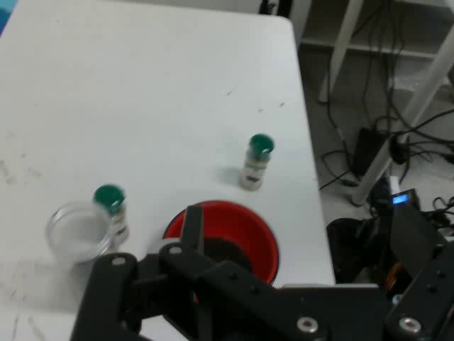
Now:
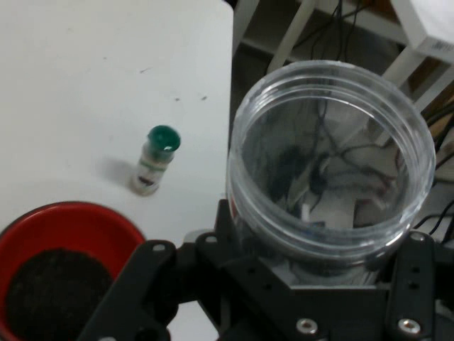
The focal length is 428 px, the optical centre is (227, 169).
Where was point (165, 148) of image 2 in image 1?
[263, 151]
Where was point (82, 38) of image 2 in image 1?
[179, 79]
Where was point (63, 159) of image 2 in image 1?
[189, 174]
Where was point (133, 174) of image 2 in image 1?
[241, 175]
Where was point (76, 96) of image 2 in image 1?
[186, 125]
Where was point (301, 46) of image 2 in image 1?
[361, 31]
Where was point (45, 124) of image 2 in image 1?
[170, 151]
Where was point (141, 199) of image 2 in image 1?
[251, 194]
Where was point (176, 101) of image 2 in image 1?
[260, 111]
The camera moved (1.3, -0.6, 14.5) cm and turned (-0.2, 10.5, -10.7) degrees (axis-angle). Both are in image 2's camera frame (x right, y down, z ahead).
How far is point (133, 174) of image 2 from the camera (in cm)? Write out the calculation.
In image 1: (241, 175)
Lens distortion: small
Without the rotation = (241, 175) rotated by (0.2, -10.5, 10.7) degrees = (161, 169)
Shift in x = 161 − 133 = 28 px
Pixels from centre = 161 − 227 = -66 px
Depth = (focal length × move right − pixels from centre × move ahead) / shift = (428 × 1.3 − (-66) × 14.5) / 28 = (556.4 − (-957)) / 28 = 1513.4 / 28 = 54.1 cm
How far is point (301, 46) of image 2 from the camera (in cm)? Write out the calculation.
In image 1: (361, 31)
Lens distortion: small
Without the rotation = (361, 31) rotated by (0.2, -10.5, 10.7) degrees = (301, 54)
Shift in y = 54 − 46 = 8 px, too small to triangulate
Depth by eye ≈ 142.2 cm
